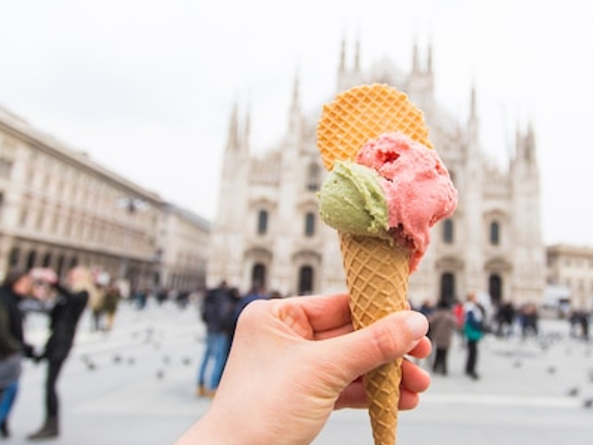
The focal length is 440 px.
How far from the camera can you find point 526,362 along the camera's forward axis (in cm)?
942

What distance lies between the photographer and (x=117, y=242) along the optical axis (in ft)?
132

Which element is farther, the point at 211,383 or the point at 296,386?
the point at 211,383

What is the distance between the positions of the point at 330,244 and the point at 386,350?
26.5 metres

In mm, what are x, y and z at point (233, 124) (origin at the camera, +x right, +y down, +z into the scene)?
(-4295, -6852, 31266)

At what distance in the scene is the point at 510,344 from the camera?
13.6 m

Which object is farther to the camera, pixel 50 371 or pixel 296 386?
pixel 50 371

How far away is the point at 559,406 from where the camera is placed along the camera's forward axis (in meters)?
5.29

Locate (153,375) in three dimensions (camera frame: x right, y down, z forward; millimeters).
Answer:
(-2121, 2287, 6732)

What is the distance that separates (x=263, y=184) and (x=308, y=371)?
98.4 ft

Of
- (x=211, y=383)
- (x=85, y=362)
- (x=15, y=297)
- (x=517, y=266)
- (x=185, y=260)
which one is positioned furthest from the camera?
(x=185, y=260)

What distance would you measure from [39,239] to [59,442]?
102ft

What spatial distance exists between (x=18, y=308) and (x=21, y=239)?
30.4 metres

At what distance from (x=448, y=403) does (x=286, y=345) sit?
197 inches

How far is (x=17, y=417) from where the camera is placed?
453 centimetres

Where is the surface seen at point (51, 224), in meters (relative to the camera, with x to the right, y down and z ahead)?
(-17.09, 0.16, 32.35)

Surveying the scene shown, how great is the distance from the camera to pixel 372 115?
1774 mm

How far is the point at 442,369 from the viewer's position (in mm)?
7627

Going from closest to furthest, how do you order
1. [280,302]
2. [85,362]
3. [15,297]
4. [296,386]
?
[296,386]
[280,302]
[15,297]
[85,362]

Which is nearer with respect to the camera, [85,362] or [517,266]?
[85,362]

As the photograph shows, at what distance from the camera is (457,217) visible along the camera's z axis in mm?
28496

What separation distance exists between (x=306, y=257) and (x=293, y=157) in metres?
6.75

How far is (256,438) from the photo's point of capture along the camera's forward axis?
1027mm
